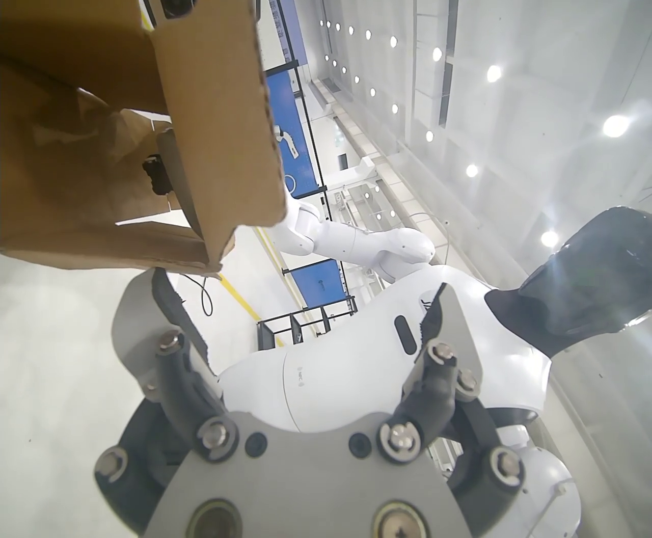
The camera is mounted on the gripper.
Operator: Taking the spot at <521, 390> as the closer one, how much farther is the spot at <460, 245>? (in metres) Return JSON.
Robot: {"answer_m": 4.47}
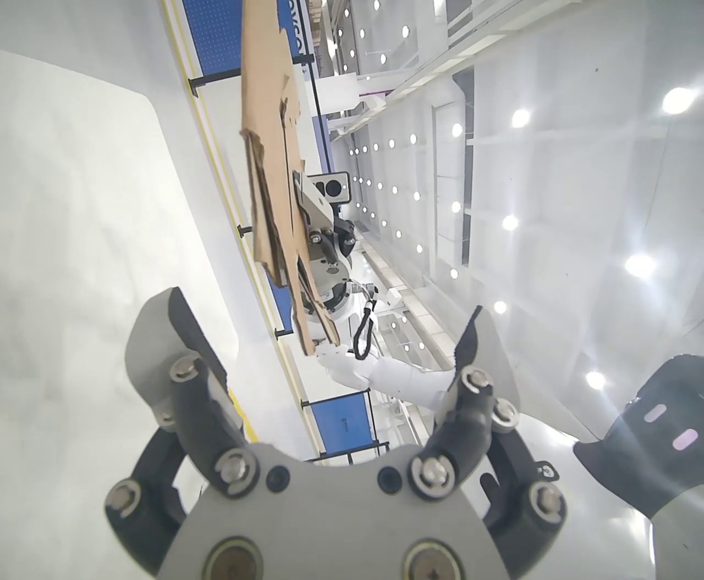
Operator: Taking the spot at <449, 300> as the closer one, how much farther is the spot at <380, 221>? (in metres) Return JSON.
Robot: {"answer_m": 1.82}
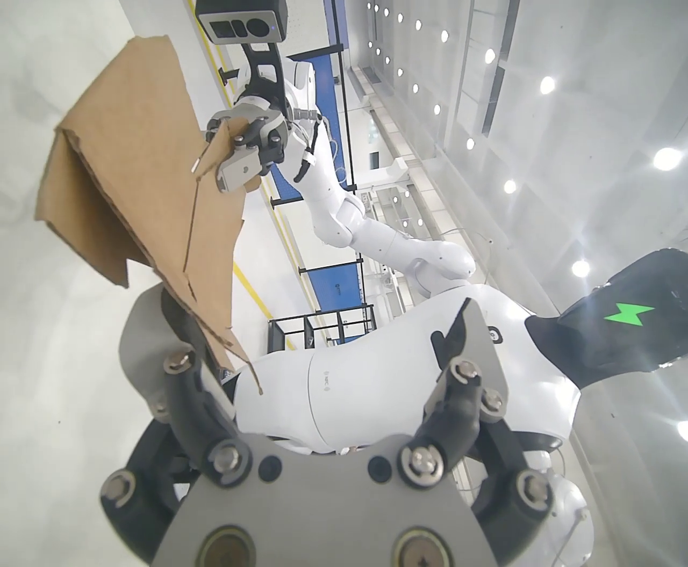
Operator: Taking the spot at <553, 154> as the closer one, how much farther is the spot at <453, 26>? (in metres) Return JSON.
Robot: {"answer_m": 0.78}
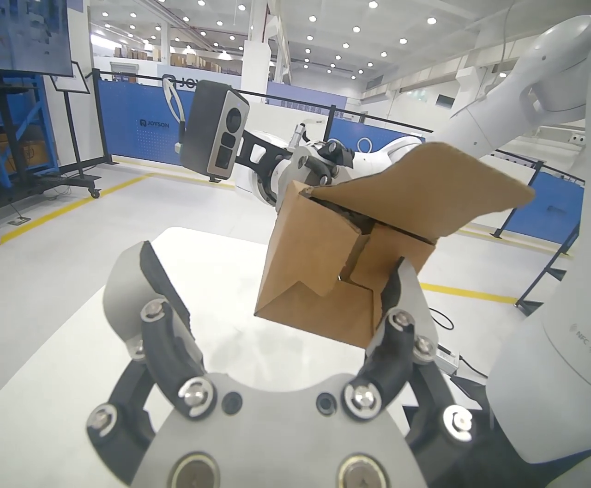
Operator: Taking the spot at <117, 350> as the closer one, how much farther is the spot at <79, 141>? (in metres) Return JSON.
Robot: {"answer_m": 2.19}
